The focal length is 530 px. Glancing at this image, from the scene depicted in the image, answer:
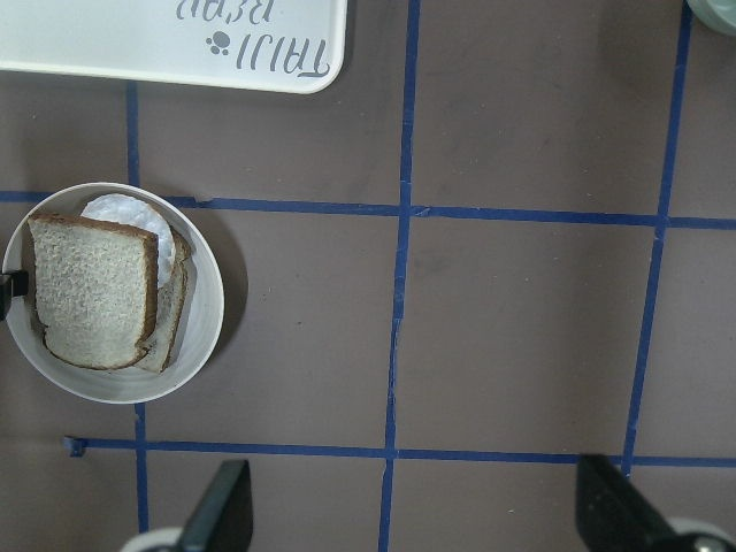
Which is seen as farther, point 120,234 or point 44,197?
point 44,197

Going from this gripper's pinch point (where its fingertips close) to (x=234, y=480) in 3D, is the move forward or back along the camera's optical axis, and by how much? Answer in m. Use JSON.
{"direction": "back", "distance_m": 0.028}

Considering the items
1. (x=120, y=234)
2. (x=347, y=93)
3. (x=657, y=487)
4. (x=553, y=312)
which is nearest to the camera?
(x=120, y=234)

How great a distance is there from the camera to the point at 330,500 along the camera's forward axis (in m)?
0.536

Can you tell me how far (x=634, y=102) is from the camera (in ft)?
1.548

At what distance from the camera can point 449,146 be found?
0.476 metres

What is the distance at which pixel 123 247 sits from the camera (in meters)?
0.439

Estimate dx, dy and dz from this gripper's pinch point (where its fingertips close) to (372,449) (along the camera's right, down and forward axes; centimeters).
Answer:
(-1.0, 11.3, 36.6)

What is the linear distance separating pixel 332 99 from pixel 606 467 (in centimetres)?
40.1

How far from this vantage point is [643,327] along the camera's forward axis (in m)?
0.509

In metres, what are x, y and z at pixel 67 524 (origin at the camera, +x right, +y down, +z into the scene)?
(-0.306, 0.252, 0.537)

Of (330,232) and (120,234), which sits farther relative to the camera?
(330,232)

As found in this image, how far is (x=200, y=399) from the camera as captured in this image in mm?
517

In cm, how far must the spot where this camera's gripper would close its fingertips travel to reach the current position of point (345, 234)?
34.5

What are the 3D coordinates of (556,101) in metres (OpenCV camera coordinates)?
(0.163, -0.153, 0.471)

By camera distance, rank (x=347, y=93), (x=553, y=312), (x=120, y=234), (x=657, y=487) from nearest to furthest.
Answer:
1. (x=120, y=234)
2. (x=347, y=93)
3. (x=553, y=312)
4. (x=657, y=487)

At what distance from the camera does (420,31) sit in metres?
0.459

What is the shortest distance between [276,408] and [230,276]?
0.136m

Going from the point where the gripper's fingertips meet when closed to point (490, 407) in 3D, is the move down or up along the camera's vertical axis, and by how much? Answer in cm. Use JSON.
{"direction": "down", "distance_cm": 7.1}

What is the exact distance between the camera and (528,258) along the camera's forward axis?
0.495m

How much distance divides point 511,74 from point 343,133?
0.155 meters

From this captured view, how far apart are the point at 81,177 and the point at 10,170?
2.49 inches

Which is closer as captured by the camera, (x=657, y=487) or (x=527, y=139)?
(x=527, y=139)

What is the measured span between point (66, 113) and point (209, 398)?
28.8 centimetres

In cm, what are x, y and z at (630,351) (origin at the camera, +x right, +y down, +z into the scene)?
(25.0, 7.2, 51.3)

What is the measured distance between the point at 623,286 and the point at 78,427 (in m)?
0.540

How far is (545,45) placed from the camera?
46.2 centimetres
